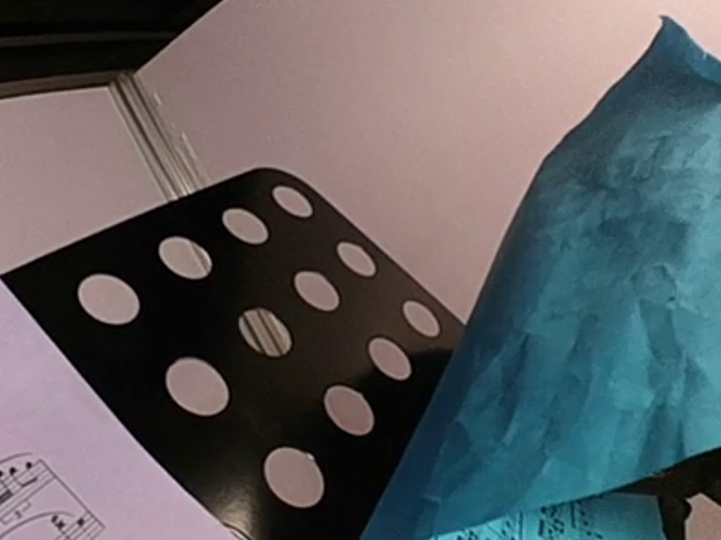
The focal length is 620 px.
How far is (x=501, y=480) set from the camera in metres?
0.13

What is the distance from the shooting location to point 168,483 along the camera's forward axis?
0.529 feet

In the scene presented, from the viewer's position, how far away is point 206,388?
193 mm

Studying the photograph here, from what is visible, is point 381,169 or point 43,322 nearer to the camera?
point 43,322

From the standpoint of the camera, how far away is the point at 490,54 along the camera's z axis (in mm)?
618

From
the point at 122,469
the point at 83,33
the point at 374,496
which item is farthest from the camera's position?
the point at 83,33

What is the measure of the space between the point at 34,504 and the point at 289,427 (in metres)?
0.09

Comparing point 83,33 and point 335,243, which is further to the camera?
point 83,33

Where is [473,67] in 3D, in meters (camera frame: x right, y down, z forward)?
(0.122, -0.215, 0.629)

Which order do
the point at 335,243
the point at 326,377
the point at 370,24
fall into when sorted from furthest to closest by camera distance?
the point at 370,24 > the point at 335,243 > the point at 326,377

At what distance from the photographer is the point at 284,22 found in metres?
0.68

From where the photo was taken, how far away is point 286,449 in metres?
0.20

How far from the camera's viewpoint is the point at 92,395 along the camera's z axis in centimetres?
16.5

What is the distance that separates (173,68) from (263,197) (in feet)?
1.80

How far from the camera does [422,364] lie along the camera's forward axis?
0.906 ft

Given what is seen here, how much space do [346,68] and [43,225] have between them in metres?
0.37

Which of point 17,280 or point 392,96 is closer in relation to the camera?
point 17,280

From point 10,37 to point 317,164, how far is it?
101.32 inches

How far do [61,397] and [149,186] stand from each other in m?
0.64

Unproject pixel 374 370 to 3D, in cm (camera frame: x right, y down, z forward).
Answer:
(0.6, 4.1, 25.3)

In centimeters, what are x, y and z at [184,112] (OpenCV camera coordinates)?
(-22.6, -20.6, 76.7)

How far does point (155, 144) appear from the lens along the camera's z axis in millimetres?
767

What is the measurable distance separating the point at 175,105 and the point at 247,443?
0.67 m
